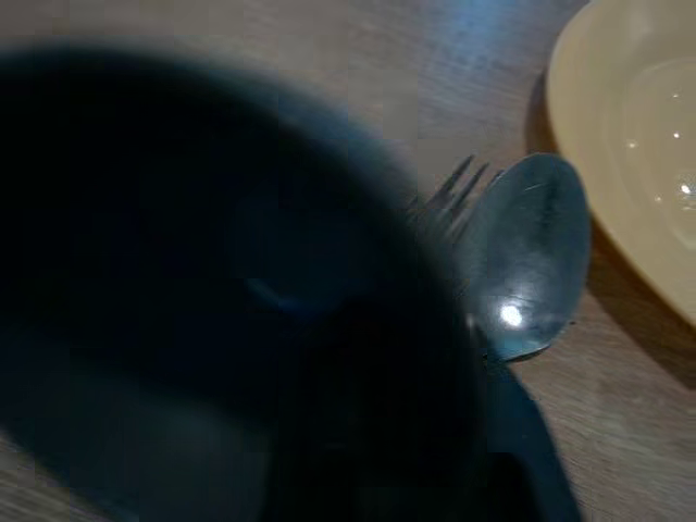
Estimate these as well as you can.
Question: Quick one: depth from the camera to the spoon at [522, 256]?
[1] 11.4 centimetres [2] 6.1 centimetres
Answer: 1

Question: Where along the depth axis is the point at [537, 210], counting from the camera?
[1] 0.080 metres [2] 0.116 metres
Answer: 2

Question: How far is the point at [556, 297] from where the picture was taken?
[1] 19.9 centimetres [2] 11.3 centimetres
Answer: 2

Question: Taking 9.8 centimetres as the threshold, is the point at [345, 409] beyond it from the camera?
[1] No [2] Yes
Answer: 1

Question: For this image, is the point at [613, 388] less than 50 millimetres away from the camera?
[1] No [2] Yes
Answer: 1

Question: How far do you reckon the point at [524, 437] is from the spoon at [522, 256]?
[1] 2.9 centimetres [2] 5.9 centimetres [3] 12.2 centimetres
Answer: 2

